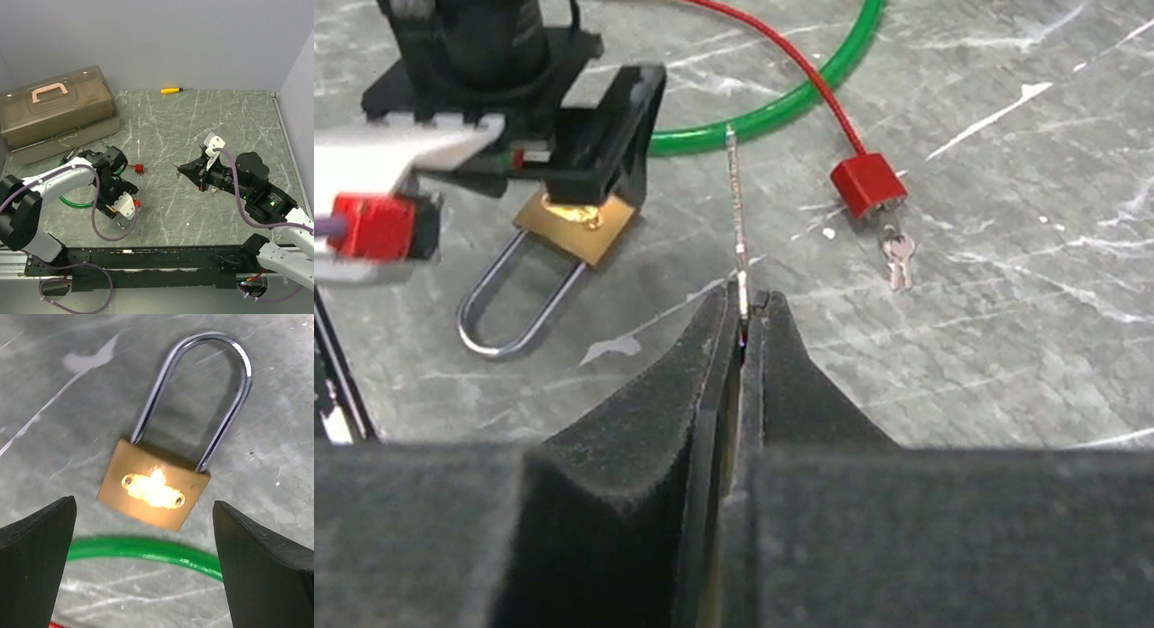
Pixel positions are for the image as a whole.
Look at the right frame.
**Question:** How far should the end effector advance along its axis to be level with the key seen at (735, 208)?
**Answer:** Looks like 8.4 in.

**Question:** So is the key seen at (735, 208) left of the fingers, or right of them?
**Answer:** Left.

